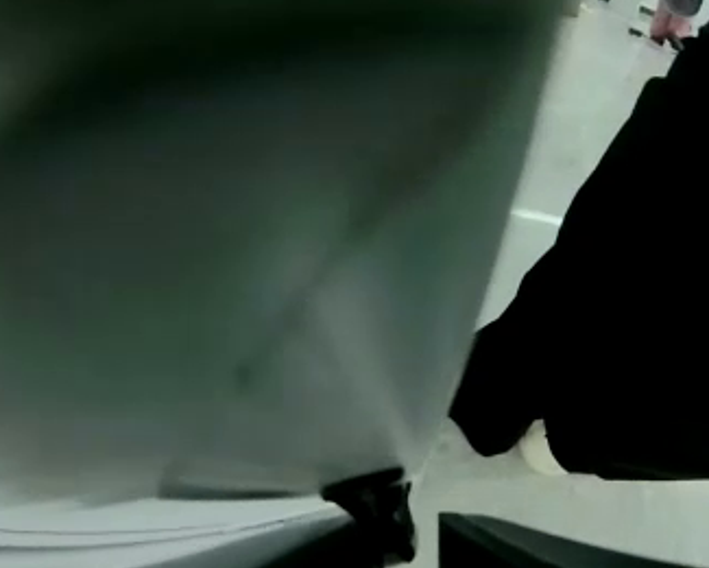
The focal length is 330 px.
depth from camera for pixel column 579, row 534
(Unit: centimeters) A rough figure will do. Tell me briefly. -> 42 centimetres, roughly.
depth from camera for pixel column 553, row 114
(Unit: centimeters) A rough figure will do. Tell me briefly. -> 118 centimetres, roughly.
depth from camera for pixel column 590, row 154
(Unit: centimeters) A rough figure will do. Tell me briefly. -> 104 centimetres, roughly.
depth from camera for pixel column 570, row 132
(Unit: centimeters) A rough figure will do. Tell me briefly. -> 111 centimetres, roughly.
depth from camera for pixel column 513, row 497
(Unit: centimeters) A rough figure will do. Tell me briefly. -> 49 centimetres, roughly.
